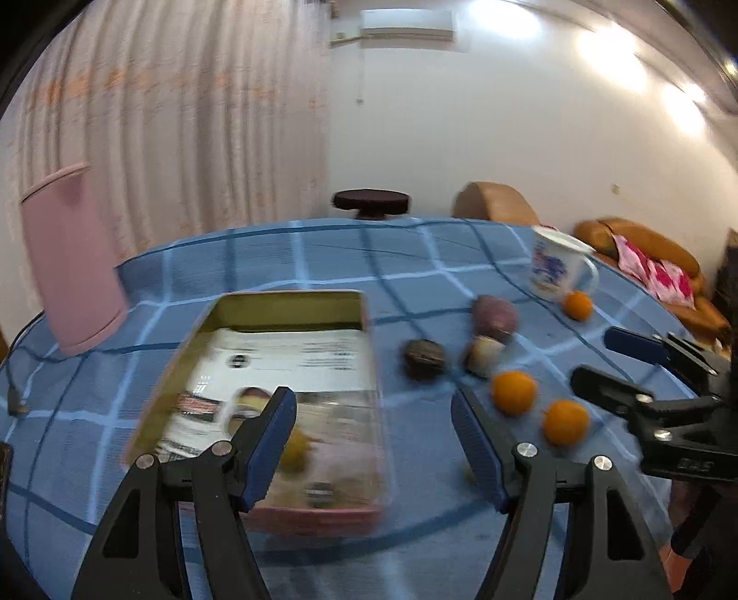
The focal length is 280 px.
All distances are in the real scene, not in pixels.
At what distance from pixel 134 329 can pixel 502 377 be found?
0.402 meters

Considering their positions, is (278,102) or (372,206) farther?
(372,206)

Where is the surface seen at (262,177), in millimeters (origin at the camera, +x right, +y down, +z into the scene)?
(-680, -871, 1515)

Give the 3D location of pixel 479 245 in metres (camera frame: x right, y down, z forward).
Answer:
(0.190, -0.128, 0.462)

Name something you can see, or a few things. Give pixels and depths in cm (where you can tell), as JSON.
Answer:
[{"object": "pink tin tray", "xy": [323, 357], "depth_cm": 24.9}, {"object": "pink kettle", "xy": [69, 263]}, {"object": "yellow-brown round fruit", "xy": [295, 450], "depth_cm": 15.7}, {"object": "cable", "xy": [19, 397]}]

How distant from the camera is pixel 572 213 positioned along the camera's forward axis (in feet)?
6.776

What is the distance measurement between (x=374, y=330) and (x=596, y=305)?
1.202 ft

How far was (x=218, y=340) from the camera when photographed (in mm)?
251

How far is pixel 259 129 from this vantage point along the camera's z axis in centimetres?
132.1

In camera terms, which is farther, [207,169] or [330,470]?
[207,169]

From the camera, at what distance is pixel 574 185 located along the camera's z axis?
1928mm

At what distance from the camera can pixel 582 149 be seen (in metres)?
1.714

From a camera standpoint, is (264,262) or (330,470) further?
(264,262)

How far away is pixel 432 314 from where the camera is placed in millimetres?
320

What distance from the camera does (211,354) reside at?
23.4 centimetres

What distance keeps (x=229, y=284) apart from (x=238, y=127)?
1309 mm

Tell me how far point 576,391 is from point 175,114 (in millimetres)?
1404

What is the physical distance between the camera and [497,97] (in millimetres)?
1712
